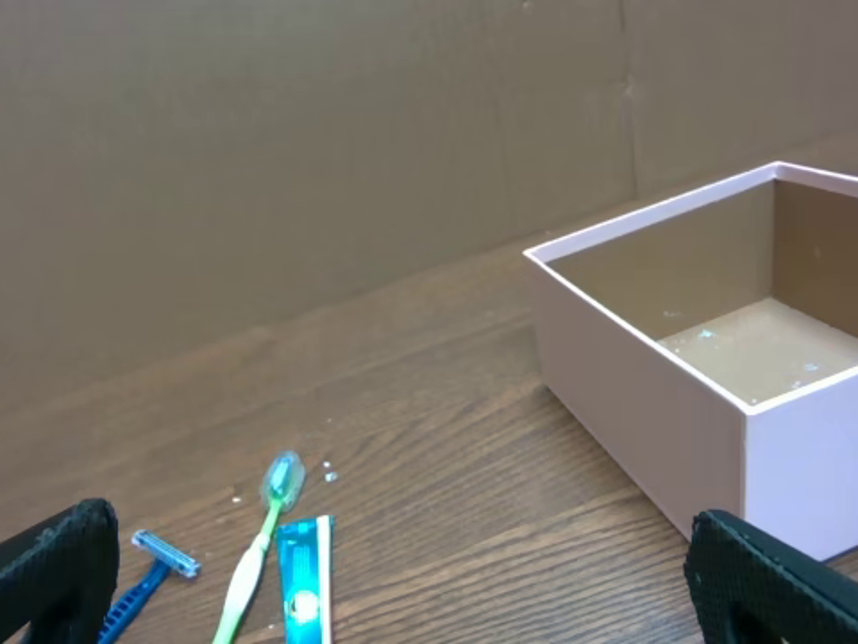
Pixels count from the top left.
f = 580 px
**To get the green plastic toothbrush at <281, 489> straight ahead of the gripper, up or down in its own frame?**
down

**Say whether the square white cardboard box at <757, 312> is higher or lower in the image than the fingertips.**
higher

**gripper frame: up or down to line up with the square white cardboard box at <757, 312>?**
down

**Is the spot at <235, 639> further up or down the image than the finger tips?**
down

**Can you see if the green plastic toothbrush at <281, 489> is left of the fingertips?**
yes

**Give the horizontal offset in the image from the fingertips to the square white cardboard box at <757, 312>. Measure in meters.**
right 0.247 meters

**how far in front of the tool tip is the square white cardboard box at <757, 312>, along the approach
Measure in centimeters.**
30.0 centimeters

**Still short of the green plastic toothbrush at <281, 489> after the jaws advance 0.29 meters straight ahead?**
no

